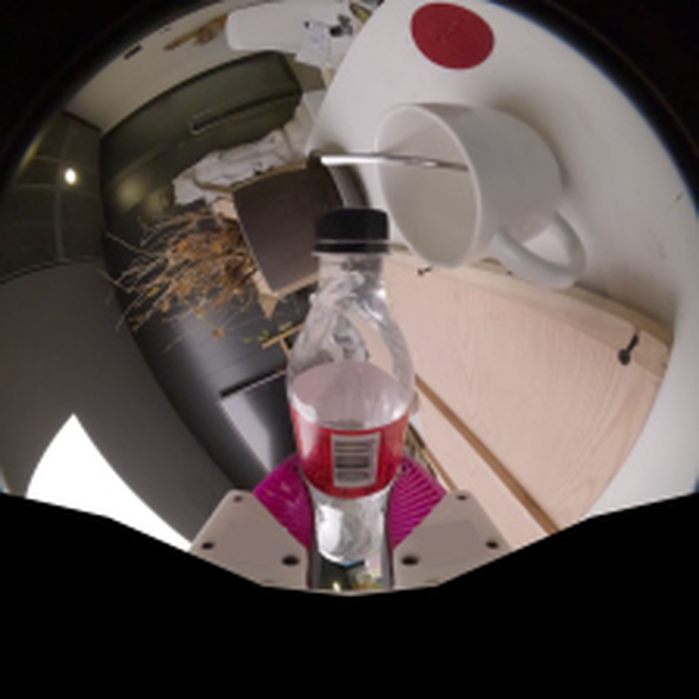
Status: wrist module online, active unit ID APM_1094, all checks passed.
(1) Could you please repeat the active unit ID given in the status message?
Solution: The active unit ID is APM_1094.
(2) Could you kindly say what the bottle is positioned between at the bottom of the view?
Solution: The bottle is between the gripper's fingers, which have magenta ribbed pads.
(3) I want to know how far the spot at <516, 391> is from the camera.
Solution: 23.2 cm
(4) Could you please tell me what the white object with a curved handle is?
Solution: A mug
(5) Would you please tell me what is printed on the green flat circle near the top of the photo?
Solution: The flat circle near the top is actually red, not green, and no print can be made out on it.
